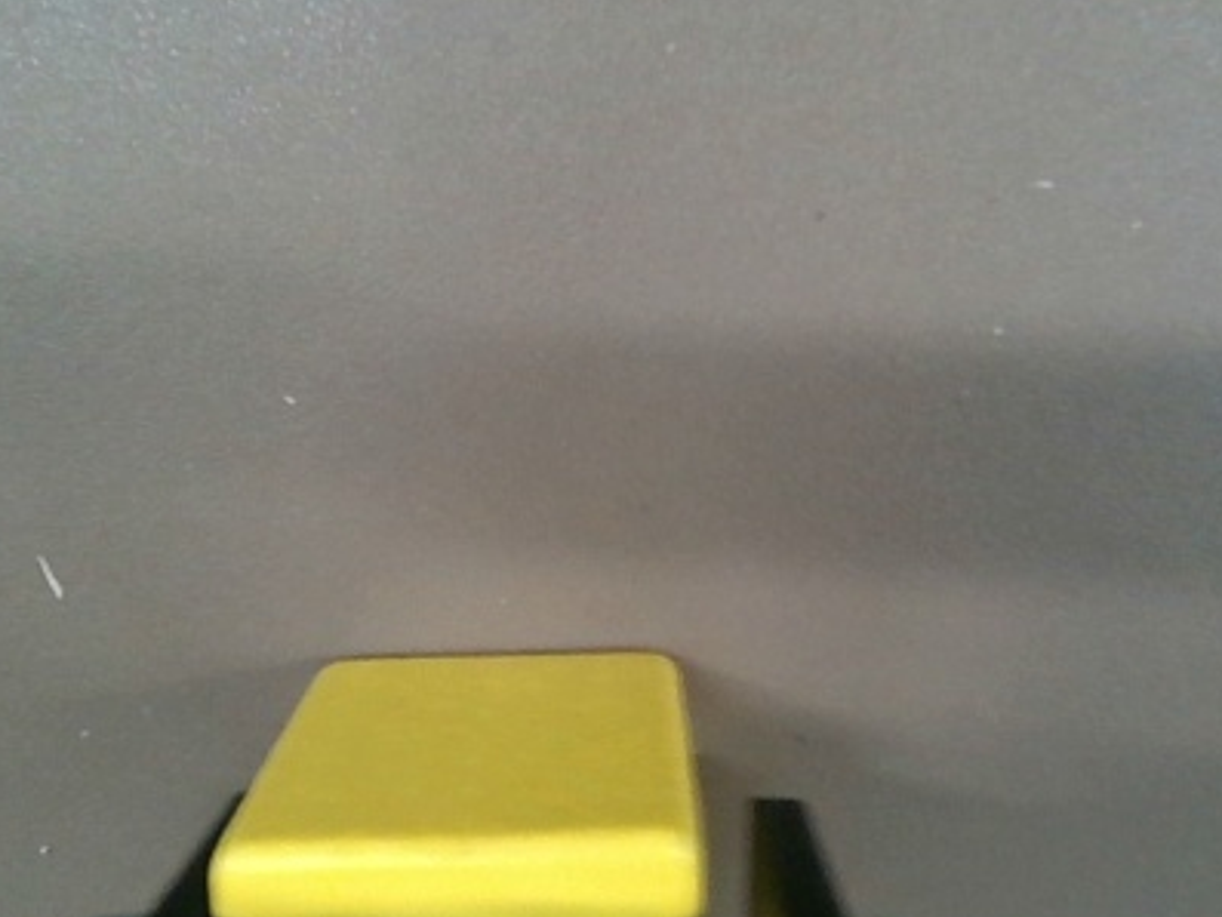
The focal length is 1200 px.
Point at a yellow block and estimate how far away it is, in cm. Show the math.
Position in the image: (460, 872)
Edges: (210, 906), (706, 906)
Size in the image = 706 - 210 = 496 px
Real size: about 5.0 cm
Distance from the camera = focal length * real size / size in the image = 1200 * 5.0 / 496 = 12.1 cm
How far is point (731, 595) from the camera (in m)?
0.164
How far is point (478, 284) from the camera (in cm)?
15.6
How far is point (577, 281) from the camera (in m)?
0.156
